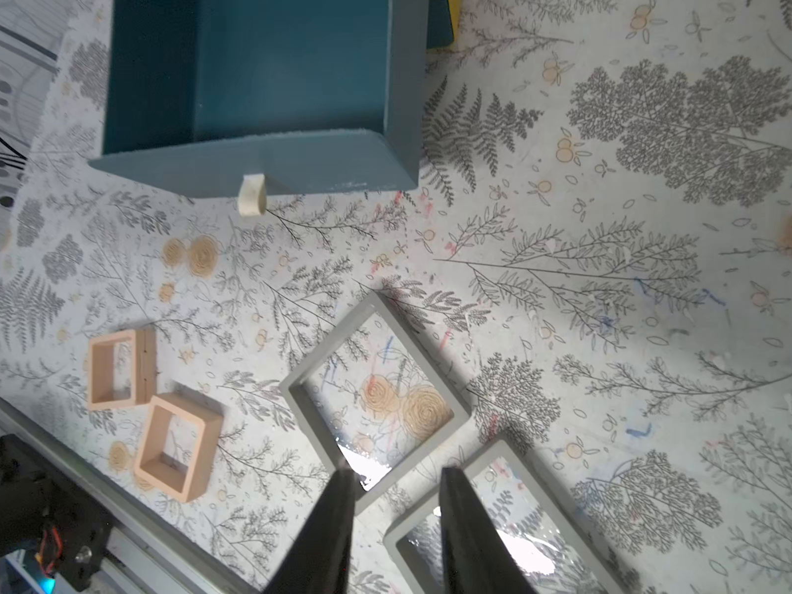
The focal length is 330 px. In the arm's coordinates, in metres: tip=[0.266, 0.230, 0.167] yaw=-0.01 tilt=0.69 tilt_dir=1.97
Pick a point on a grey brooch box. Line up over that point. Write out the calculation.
Grey brooch box: pixel (372, 310)
Where the gripper would land: (461, 411)
Error right in the image ≈ -0.067 m
Error up in the image ≈ 0.065 m
Image right, in the arm's axes = (cos(yaw), sin(yaw)) = (cos(-0.01), sin(-0.01)) = (1.000, -0.010)
Image up, in the arm's axes = (-sin(yaw), cos(yaw)) = (0.010, 1.000)
Move = error right × image right + error up × image up = -0.067 × (1.000, -0.010) + 0.065 × (0.010, 1.000) = (-0.066, 0.066) m
Target = tip + move = (0.266, 0.230) + (-0.066, 0.066) = (0.200, 0.296) m
Length of the move = √((-0.066)² + 0.066²) = 0.093 m
Lined up already (within 0.02 m)? 0.093 ≥ 0.02, so no
